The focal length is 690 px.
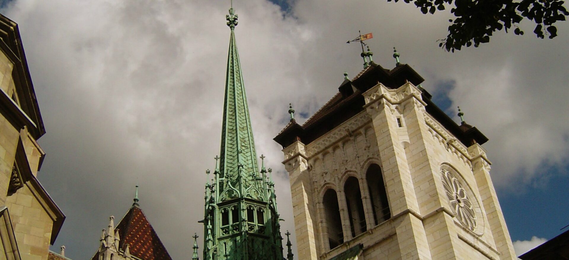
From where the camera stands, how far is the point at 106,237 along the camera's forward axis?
2398 cm

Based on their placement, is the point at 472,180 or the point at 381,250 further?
the point at 472,180

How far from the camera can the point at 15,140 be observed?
11.6 metres

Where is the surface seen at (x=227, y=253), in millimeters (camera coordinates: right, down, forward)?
(-2104, 4577, 25562)

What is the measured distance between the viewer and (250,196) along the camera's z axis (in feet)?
90.4

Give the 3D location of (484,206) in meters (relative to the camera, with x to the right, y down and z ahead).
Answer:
(7.94, 3.03, 27.38)

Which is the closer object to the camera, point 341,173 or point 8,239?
point 8,239

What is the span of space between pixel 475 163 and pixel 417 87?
4314 mm

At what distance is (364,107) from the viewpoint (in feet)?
86.9

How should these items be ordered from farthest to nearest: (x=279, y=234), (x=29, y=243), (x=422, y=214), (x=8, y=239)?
(x=279, y=234)
(x=422, y=214)
(x=29, y=243)
(x=8, y=239)

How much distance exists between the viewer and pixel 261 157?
2980cm

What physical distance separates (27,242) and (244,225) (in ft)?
44.7

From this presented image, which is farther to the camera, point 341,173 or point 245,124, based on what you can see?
point 245,124

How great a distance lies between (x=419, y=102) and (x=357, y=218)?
5.01 m

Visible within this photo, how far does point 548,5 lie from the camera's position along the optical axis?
28.9 feet

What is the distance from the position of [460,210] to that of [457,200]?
0.50 metres

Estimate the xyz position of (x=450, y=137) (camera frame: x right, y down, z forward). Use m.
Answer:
(6.74, 0.29, 27.92)

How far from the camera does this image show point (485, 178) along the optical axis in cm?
2806

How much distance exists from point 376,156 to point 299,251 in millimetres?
4459

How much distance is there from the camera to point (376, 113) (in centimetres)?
2556

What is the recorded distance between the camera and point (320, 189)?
87.1ft

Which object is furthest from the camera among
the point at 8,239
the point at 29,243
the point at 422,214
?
the point at 422,214

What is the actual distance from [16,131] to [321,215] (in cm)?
1556
